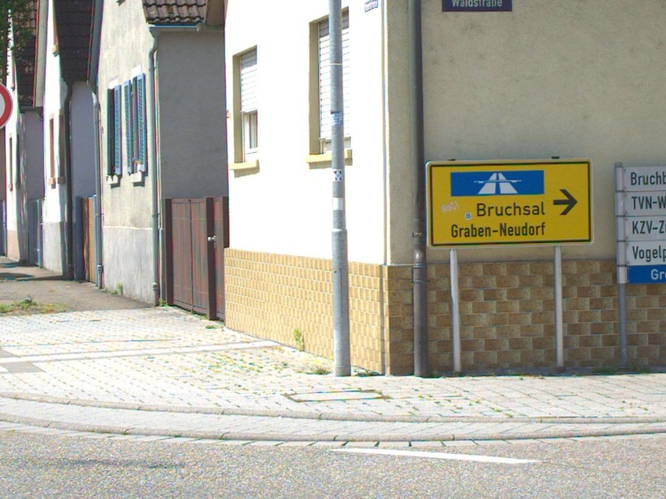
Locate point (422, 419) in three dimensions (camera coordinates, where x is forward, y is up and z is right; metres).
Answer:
(14.79, -1.17, 0.62)

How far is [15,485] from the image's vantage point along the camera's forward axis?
37.8 ft

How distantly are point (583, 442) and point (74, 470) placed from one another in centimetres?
352

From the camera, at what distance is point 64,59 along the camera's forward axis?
49.7m

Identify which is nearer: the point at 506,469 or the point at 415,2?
the point at 506,469

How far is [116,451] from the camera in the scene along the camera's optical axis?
1319 cm

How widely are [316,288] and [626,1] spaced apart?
4724mm

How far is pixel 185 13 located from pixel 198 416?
16.1 meters

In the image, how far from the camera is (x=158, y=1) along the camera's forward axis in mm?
32445

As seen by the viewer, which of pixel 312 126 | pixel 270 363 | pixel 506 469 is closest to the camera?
pixel 506 469

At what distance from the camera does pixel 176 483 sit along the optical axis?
11.5 meters

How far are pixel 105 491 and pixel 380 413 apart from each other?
14.2ft

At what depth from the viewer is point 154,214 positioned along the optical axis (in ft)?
110

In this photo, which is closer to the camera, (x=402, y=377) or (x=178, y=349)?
(x=402, y=377)

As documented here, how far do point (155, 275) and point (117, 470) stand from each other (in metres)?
21.4

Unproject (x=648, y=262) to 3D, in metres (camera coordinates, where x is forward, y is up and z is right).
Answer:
(17.75, -0.11, 2.62)

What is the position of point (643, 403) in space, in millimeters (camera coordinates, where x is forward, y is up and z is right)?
(15537, -1109, 2253)

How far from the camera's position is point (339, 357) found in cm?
1991

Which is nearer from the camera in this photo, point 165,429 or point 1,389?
point 165,429

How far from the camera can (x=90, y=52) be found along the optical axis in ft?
144

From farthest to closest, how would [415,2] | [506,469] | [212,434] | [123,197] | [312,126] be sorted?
[123,197] > [312,126] > [415,2] > [212,434] > [506,469]

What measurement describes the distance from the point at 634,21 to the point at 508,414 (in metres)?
4.12

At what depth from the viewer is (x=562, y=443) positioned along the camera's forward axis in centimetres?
1392
